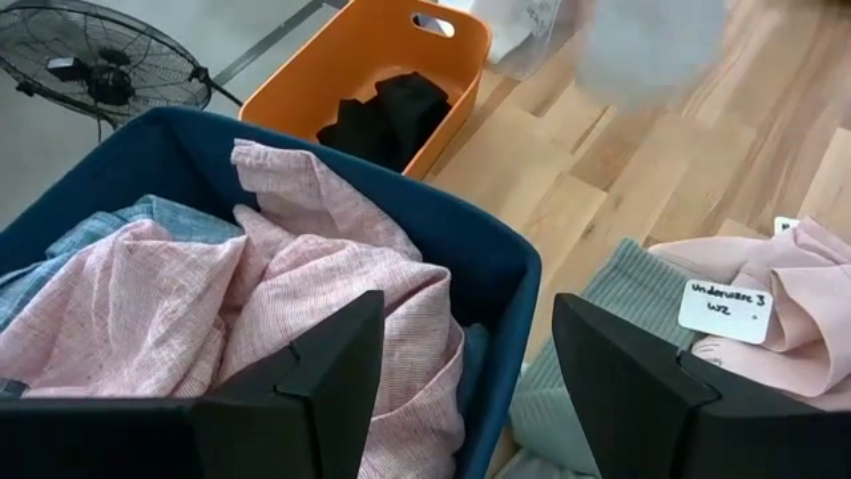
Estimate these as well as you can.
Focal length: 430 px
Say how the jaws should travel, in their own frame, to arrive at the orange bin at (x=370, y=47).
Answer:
left: 0.071 meters, up: 0.093 meters, forward: 0.378 meters
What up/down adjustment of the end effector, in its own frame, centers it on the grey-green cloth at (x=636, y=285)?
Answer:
down: 0.086 meters
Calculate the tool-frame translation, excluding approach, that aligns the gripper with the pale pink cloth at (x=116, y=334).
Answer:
left: 0.150 meters, down: 0.048 meters
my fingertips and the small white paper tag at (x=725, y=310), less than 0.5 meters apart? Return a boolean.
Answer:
true
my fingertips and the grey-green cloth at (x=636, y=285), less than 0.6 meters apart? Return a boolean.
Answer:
true
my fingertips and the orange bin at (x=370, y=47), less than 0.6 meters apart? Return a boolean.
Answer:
true
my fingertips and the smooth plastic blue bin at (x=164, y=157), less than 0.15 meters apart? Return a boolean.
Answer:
false
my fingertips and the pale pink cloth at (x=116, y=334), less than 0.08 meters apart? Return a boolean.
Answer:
false
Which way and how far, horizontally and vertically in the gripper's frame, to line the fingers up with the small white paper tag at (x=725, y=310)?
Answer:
right: 0.190 meters, down: 0.087 meters
